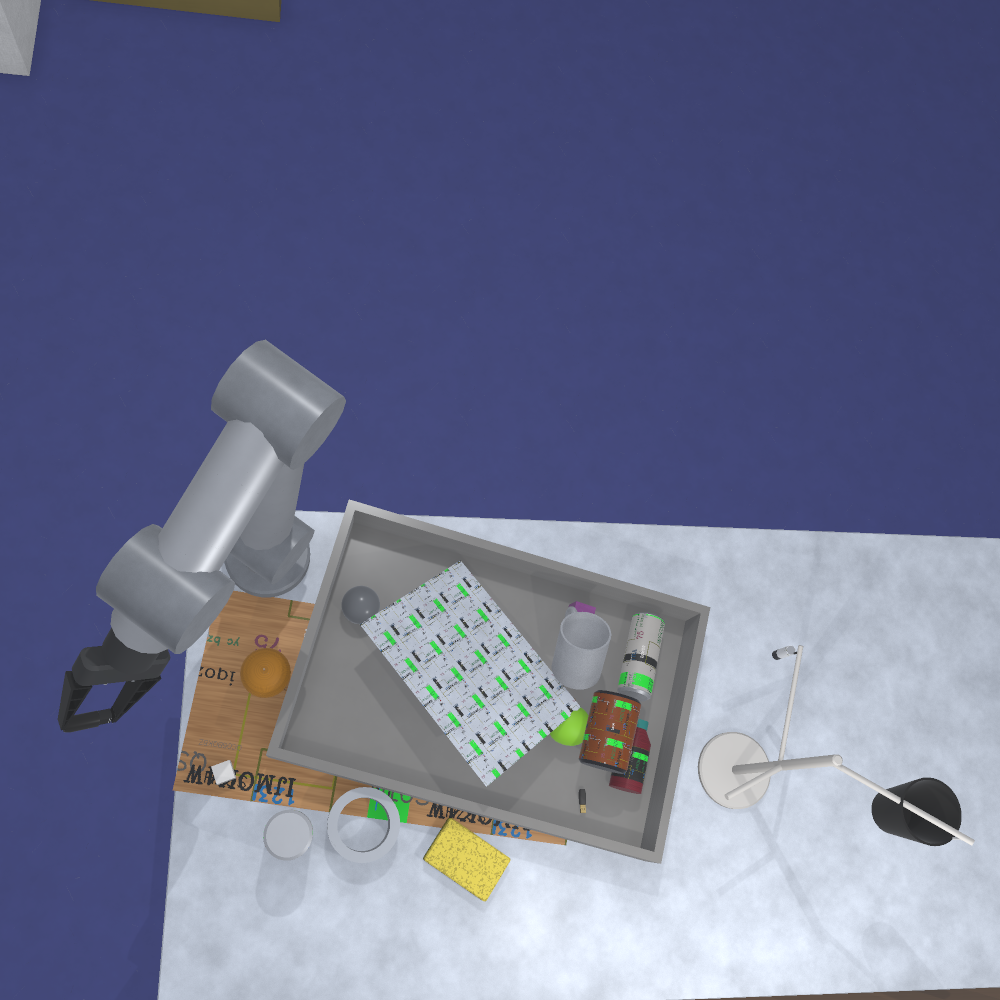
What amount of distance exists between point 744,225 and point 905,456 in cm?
78.6

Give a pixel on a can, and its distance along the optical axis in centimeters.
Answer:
[641,656], 159.1 centimeters

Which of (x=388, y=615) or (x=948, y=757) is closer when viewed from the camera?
(x=388, y=615)

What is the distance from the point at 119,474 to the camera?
93.81 inches

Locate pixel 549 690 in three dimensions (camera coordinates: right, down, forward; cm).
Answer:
(7.6, 29.2, 155.8)

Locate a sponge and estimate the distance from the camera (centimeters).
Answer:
(466, 859), 150.3 centimeters

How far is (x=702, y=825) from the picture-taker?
63.09 inches

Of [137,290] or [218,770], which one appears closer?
[218,770]

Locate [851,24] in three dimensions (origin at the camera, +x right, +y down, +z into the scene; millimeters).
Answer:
(1096, -1482, 3169)

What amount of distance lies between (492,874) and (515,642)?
0.343 meters

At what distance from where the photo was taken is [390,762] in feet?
5.078

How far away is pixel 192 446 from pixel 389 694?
3.643 ft

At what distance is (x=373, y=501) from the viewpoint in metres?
2.467

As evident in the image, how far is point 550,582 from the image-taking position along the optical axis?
1673mm

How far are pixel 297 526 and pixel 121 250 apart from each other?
1438mm

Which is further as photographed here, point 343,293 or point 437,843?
point 343,293

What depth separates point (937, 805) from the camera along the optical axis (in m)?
1.326

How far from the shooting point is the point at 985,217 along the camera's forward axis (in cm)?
303.6

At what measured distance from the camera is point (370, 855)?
4.798 feet
